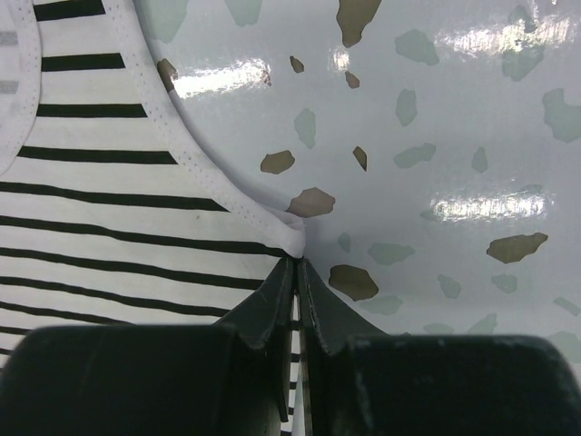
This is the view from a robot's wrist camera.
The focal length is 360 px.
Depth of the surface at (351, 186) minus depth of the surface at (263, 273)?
about -22 mm
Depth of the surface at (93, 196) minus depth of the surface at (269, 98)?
about 31 mm
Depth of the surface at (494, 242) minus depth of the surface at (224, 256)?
about -26 mm
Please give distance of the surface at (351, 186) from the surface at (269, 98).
about 44 mm
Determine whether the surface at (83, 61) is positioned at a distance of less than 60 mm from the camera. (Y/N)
N
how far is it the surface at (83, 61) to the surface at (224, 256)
about 95 mm
